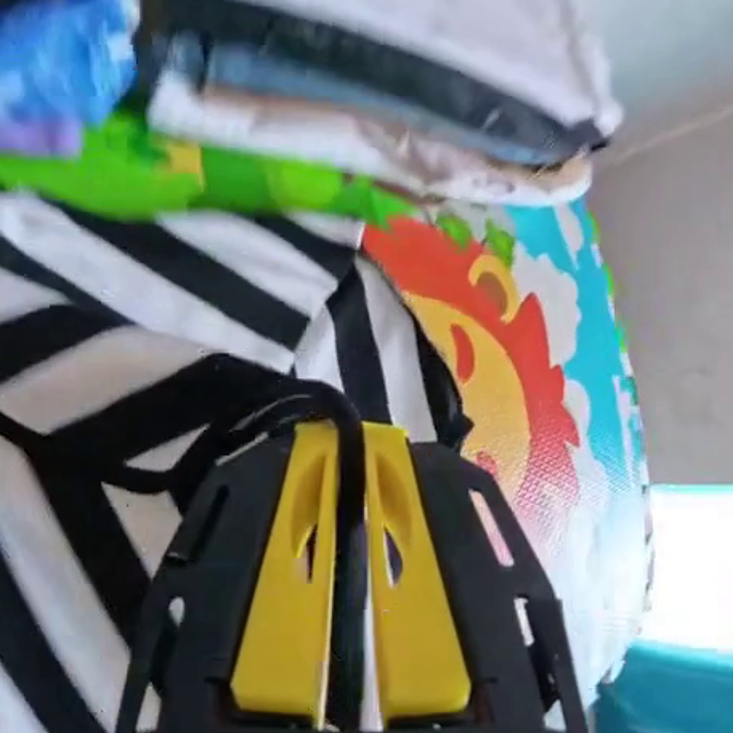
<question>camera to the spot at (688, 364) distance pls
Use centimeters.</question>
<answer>Approximately 162.6 centimeters.</answer>
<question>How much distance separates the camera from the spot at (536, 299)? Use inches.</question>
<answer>Approximately 17.5 inches.</answer>
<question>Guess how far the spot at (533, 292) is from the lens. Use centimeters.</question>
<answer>Approximately 44.3 centimeters.</answer>
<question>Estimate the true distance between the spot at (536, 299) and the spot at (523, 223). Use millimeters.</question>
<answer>Approximately 93 millimeters.</answer>
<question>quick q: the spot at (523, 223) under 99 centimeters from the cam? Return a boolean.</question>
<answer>True</answer>
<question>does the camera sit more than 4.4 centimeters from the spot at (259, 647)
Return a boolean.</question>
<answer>True</answer>
